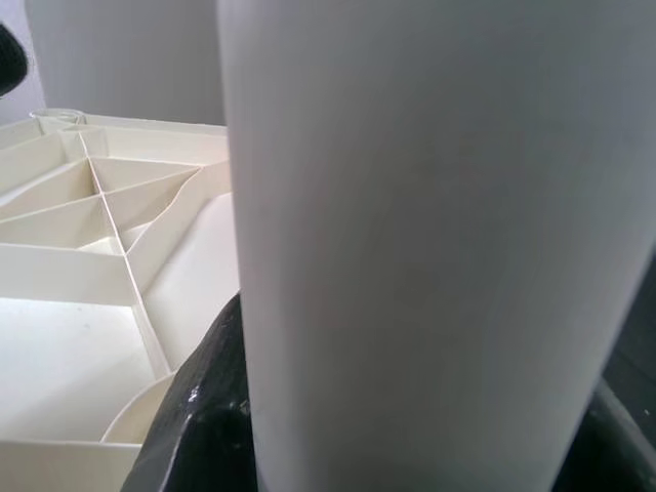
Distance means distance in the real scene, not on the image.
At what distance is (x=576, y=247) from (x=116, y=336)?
246 mm

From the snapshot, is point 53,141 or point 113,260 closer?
point 113,260

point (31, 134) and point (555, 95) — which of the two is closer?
point (555, 95)

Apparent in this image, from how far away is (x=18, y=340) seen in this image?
0.719ft

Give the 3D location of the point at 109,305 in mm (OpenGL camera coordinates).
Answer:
(-139, -42, -262)

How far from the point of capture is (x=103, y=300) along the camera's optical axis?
0.267m

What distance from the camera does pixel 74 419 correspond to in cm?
18.2

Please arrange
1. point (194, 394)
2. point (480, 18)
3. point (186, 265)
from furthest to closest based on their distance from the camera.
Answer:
point (186, 265) > point (194, 394) > point (480, 18)

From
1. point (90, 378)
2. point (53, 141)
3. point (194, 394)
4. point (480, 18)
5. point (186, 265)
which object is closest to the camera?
point (480, 18)

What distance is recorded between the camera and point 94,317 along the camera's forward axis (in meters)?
0.246

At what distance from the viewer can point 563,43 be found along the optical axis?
41mm

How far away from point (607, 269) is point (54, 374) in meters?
0.235

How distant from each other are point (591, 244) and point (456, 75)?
0.087ft

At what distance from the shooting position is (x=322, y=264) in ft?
0.169

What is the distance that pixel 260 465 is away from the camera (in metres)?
0.062

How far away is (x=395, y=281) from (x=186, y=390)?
3.6 centimetres

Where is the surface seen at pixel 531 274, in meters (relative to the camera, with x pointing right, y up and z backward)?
(0.024, -0.004, -0.049)

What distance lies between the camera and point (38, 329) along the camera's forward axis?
0.228 meters

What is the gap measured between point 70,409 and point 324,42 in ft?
0.684

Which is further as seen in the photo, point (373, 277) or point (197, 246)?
point (197, 246)

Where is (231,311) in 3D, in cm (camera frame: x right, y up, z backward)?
(-1.7, -1.3, -7.3)

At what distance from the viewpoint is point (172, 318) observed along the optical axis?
0.258 meters
